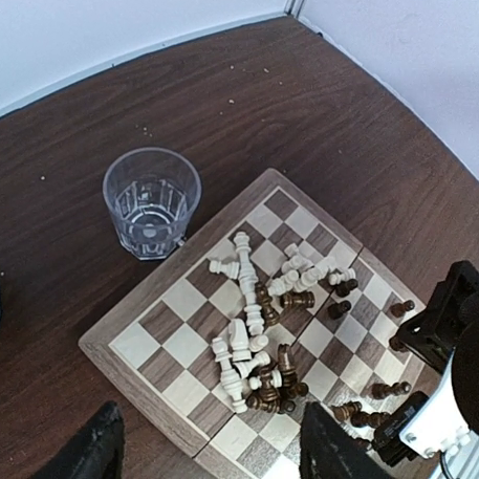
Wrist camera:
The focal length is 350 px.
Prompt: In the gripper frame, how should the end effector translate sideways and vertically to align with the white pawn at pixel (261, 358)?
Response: 4.2 centimeters to the right, then 13.2 centimeters down.

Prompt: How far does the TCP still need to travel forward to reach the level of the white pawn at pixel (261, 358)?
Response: ~16.3 centimeters.

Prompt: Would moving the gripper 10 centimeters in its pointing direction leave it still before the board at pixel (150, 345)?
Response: Yep.

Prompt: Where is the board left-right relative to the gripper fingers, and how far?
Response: 5.5 centimeters to the left.

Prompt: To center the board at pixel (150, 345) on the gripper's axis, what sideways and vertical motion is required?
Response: 5.5 centimeters to the left, then 12.2 centimeters down.

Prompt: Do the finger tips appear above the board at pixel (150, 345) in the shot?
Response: Nope.

